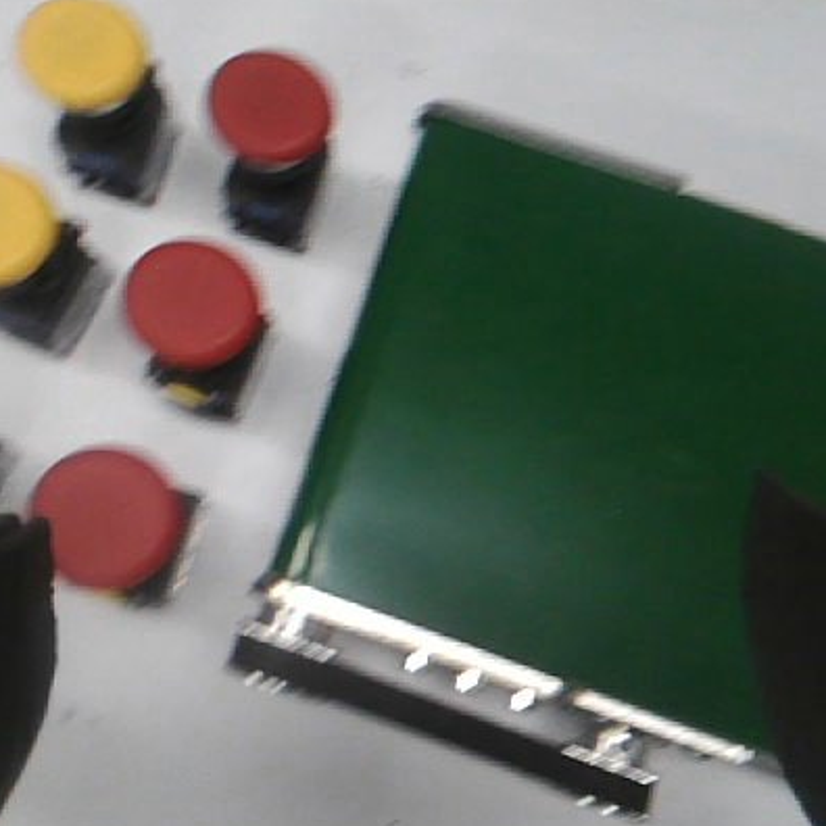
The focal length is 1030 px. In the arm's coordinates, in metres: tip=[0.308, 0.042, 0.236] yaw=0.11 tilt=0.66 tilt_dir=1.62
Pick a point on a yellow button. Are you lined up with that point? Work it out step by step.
Yellow button: pixel (82, 42)
Going straight down, the gripper lands at: (344, 650)
Error right in the picture ≈ -0.083 m
Error up in the picture ≈ 0.168 m
Picture right, in the arm's axes = (cos(yaw), sin(yaw)) = (cos(0.11), sin(0.11)) = (0.994, 0.110)
Picture up, in the arm's axes = (-sin(yaw), cos(yaw)) = (-0.110, 0.994)
Move = error right * picture right + error up * picture up = -0.083 * (0.994, 0.110) + 0.168 * (-0.110, 0.994) = (-0.101, 0.158) m
New position = tip + move = (0.308, 0.042) + (-0.101, 0.158) = (0.207, 0.200) m
Distance to move = sqrt((-0.101)^2 + 0.158^2) = 0.188 m
Lined up (within 0.02 m)? 0.188 >= 0.02, so no
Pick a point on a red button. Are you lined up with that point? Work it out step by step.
Red button: pixel (272, 109)
Going straight down, the gripper lands at: (344, 650)
Error right in the picture ≈ -0.027 m
Error up in the picture ≈ 0.150 m
Picture right, in the arm's axes = (cos(yaw), sin(yaw)) = (cos(0.11), sin(0.11)) = (0.994, 0.110)
Picture up, in the arm's axes = (-sin(yaw), cos(yaw)) = (-0.110, 0.994)
Move = error right * picture right + error up * picture up = -0.027 * (0.994, 0.110) + 0.150 * (-0.110, 0.994) = (-0.043, 0.146) m
New position = tip + move = (0.308, 0.042) + (-0.043, 0.146) = (0.265, 0.188) m
Distance to move = sqrt((-0.043)^2 + 0.146^2) = 0.152 m
Lined up (within 0.02 m)? 0.152 >= 0.02, so no
